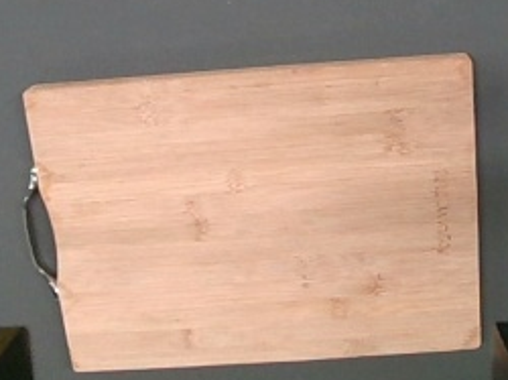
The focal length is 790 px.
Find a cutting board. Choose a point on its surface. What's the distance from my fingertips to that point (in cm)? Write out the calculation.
Where the fingertips would meet: at (265, 375), depth ~ 16.4 cm
Cutting board: at (248, 216), depth ~ 60.2 cm
Forward = object depth - fingertip depth = 60.2 - 16.4 = 43.8 cm
Right of the fingertips ~ -4.0 cm
Down from the fingertips ~ 4.4 cm
Straight-line distance = sqrt(forward**2 + right**2 + down**2) = sqrt(43.8**2 + (-4.0)**2 + 4.4**2) = 44.2 cm
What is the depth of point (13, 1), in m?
0.58
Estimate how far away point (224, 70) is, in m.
0.59
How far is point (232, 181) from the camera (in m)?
0.60
